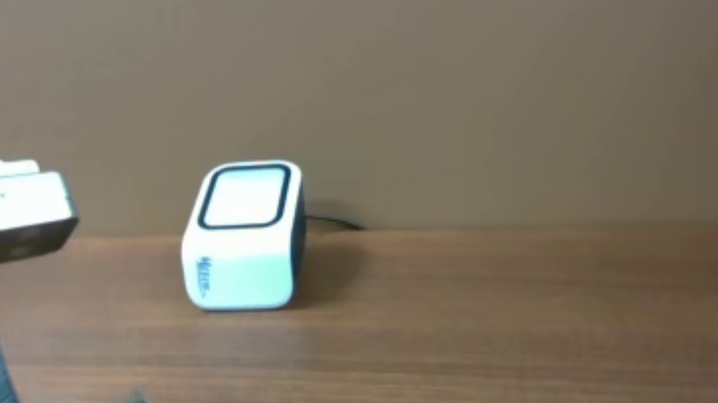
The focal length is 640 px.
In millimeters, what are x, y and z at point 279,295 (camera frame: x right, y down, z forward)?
(-63, 75, 508)

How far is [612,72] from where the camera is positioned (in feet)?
1.82

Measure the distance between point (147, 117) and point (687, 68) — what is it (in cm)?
48.9

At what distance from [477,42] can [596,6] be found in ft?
0.32

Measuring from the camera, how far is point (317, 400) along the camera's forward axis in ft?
1.32

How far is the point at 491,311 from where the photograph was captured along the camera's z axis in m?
0.48

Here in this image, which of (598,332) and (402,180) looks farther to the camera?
(402,180)

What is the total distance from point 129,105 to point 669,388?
52.3 cm

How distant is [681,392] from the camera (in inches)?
14.93

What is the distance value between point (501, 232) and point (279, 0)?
0.29 metres

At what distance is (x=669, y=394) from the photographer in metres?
0.38

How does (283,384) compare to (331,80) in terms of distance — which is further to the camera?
(331,80)

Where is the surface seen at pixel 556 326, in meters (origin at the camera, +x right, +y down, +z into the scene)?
(0.141, 0.090, 0.454)

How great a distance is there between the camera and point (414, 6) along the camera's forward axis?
1.826 ft

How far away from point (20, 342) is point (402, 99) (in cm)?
38.0

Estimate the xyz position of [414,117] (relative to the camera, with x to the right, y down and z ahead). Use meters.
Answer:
(0.050, -0.076, 0.594)

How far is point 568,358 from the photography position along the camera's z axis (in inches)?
16.55

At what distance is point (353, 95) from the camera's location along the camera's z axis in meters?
0.59

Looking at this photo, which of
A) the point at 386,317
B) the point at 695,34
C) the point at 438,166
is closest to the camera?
the point at 386,317

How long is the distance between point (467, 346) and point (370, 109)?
0.819ft

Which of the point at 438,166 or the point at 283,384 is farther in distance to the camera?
the point at 438,166

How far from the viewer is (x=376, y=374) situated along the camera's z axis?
1.383 ft

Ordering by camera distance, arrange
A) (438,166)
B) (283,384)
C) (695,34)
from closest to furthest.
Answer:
(283,384) < (695,34) < (438,166)
